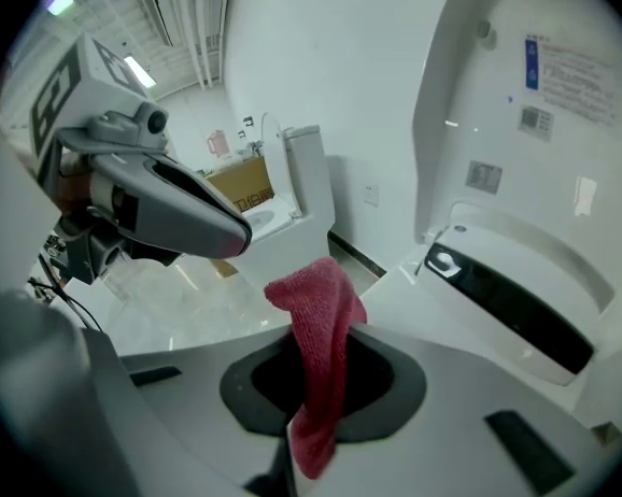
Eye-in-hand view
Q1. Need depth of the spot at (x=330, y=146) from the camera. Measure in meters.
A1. 0.674 m.

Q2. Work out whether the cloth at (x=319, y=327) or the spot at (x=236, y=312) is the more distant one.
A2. The spot at (x=236, y=312).

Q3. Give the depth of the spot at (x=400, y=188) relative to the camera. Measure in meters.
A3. 0.461 m.

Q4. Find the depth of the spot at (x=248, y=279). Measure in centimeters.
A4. 79.1 cm.

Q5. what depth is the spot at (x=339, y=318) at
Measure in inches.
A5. 3.3 in.

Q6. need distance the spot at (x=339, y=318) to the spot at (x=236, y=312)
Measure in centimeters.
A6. 99.1 cm.

